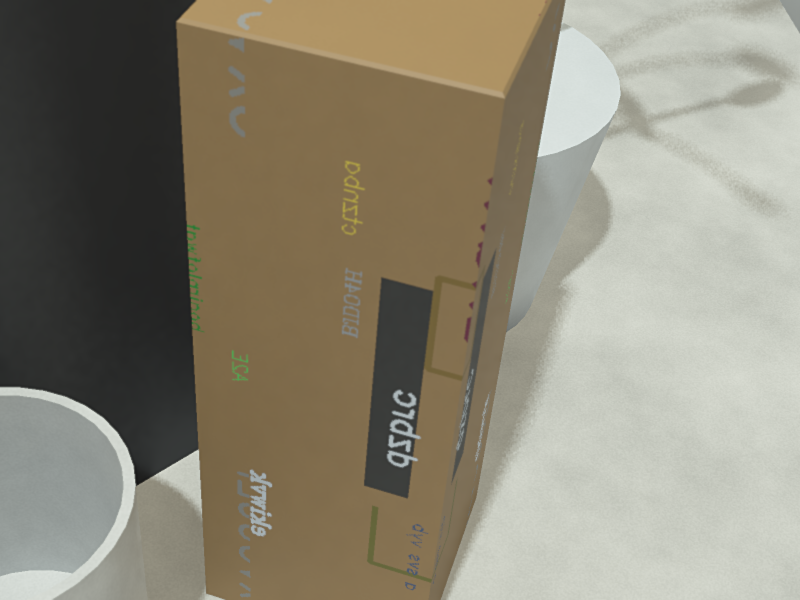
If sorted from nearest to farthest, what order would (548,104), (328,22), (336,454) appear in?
(328,22), (336,454), (548,104)

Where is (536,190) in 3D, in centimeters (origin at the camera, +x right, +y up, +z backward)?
(4.8, 3.8, -43.5)

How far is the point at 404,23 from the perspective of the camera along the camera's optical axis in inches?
10.59

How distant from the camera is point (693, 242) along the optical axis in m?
0.559

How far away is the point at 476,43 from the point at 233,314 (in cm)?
9.7

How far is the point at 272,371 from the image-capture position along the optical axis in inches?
12.78

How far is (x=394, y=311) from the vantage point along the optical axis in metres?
0.298

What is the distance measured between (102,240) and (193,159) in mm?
82

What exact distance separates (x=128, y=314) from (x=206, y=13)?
140 mm

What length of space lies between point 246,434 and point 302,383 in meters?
0.031

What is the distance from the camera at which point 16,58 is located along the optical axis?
304mm

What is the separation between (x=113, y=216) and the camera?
1.167ft

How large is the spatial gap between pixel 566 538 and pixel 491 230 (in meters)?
0.179

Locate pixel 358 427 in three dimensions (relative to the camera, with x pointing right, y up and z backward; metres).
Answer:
(-0.011, -0.034, -0.328)

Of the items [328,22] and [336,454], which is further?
[336,454]

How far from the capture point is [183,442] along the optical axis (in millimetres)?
439

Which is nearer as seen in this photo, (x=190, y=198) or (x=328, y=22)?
(x=328, y=22)

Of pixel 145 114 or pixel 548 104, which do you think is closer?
pixel 145 114

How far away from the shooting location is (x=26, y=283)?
0.346 metres

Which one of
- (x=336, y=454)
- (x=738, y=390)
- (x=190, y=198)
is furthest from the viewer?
(x=738, y=390)

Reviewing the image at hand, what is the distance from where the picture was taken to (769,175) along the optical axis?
0.603m

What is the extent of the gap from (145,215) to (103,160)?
0.028 meters

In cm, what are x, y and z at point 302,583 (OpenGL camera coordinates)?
(-3.0, -8.7, -38.2)
